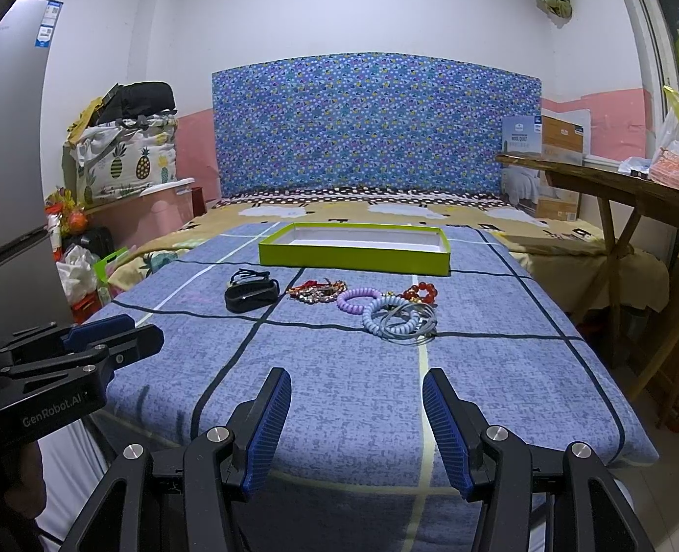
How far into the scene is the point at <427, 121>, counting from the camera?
1.47 m
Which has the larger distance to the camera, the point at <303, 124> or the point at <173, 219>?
the point at <303, 124>
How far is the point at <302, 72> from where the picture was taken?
1.42 m
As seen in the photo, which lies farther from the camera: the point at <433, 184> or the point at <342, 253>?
the point at <433, 184>
